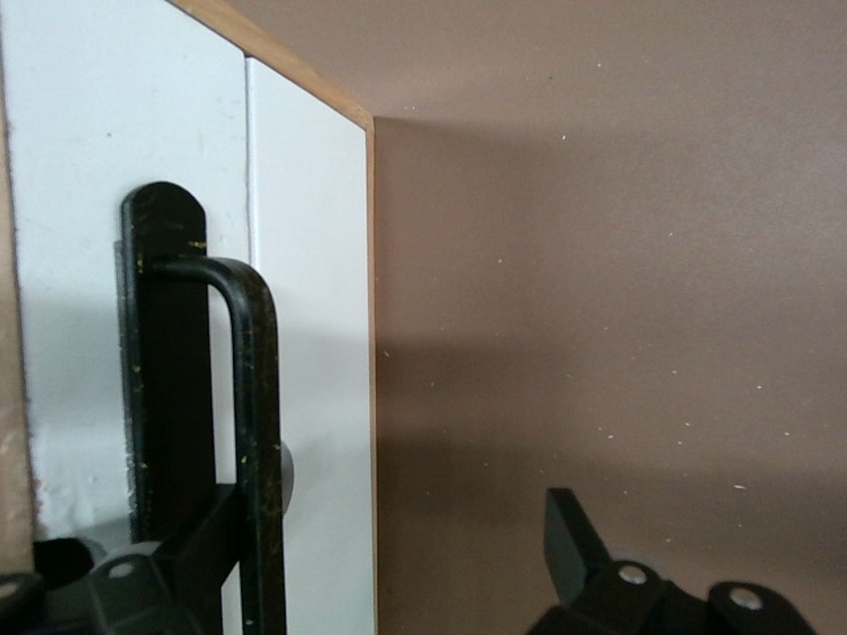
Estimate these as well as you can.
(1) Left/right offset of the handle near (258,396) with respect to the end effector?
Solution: Left by 1.4 inches
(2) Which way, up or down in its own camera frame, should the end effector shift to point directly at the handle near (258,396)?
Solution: Up
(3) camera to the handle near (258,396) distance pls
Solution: ~5.4 inches
